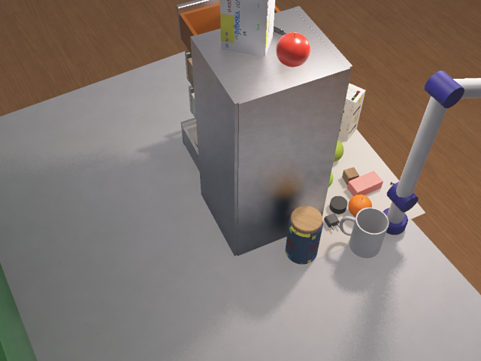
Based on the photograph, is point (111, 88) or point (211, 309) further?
point (111, 88)

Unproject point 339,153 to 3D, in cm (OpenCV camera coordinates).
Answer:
(28.4, -7.9, 171.7)

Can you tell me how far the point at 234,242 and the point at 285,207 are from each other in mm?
159

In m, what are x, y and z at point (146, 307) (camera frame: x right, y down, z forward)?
(-0.229, 0.310, 1.462)

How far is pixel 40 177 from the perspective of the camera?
171.5cm

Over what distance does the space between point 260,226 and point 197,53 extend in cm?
47.4

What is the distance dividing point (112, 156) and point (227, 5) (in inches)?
29.99

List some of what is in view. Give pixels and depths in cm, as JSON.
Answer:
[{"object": "mug", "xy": [364, 239], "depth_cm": 149.5}, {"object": "jar", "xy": [304, 235], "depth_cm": 143.5}]

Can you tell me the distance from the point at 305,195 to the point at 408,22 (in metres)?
2.386

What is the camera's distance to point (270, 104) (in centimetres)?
117.1

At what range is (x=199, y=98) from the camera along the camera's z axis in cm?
135.3

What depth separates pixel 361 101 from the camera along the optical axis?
5.717 ft

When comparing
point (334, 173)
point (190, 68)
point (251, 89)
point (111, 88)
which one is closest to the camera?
point (251, 89)

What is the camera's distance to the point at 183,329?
1426mm

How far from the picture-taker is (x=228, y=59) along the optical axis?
3.976 feet

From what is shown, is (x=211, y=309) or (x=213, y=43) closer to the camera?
(x=213, y=43)

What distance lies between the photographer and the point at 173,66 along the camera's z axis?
6.627 feet

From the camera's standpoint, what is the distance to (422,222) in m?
2.608
